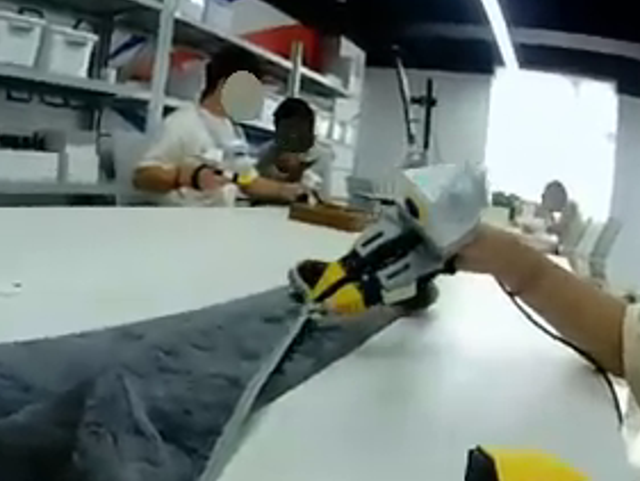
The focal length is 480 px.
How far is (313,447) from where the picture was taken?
277 millimetres

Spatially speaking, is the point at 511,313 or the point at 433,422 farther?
the point at 511,313

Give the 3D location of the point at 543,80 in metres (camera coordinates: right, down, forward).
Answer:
(3.132, -2.079, 5.817)

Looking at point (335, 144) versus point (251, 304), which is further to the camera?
point (335, 144)

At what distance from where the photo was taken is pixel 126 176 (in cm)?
184.6

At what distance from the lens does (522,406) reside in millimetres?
380

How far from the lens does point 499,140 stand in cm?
610.5

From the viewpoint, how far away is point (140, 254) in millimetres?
715

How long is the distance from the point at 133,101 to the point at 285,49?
7.972 ft

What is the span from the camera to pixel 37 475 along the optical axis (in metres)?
0.168

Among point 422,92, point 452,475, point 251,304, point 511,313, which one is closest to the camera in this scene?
point 452,475

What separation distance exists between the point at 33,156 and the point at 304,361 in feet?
7.934

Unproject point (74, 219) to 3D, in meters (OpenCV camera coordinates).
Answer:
(-0.521, -0.045, 0.935)

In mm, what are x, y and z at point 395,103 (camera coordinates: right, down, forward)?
(1082, -1835, 6401)

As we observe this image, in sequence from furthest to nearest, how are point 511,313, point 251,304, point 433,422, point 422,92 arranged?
point 422,92
point 511,313
point 251,304
point 433,422

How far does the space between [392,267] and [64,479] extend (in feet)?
1.152

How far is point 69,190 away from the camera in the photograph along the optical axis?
2308mm

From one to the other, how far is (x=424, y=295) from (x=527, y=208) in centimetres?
354.4

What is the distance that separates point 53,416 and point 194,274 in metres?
0.437

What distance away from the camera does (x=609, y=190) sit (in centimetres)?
544.2

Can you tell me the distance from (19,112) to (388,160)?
484.0 cm

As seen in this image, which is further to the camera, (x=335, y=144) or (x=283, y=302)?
(x=335, y=144)

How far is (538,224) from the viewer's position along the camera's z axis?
11.724 ft
